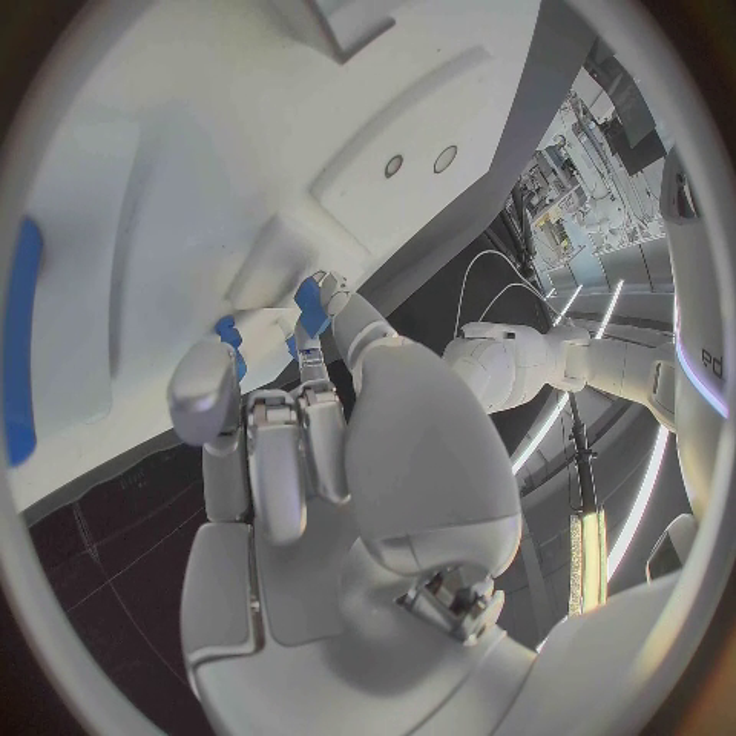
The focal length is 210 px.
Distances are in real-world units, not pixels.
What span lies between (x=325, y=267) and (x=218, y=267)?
79 millimetres

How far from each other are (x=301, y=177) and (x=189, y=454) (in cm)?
75.0

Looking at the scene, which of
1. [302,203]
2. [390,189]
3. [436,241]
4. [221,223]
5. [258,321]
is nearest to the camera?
[221,223]

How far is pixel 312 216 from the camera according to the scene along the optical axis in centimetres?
9.9

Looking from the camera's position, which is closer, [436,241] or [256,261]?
[256,261]

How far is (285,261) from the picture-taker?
0.107 m

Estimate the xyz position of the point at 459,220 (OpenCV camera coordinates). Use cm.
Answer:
(15.4, -18.6, 27.1)

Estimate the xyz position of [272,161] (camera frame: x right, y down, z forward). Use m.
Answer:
(-0.034, -0.064, 0.060)

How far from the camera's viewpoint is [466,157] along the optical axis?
0.394ft

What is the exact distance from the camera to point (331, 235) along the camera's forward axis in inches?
4.81

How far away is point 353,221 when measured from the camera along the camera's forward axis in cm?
11.6

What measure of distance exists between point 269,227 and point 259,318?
7.6 cm

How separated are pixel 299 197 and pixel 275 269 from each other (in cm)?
3.6

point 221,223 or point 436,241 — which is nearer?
point 221,223

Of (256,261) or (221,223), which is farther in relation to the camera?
(256,261)

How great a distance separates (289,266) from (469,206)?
28.2 cm

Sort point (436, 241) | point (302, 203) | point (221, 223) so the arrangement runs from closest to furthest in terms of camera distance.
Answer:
point (221, 223) < point (302, 203) < point (436, 241)

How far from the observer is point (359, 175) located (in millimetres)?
86

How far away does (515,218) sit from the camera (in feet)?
1.561

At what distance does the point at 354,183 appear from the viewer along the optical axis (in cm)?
8.9

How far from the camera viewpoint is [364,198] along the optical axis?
4.07 inches

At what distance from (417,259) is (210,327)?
30.6 cm

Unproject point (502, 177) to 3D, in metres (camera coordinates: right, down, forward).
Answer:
(0.213, -0.231, 0.217)
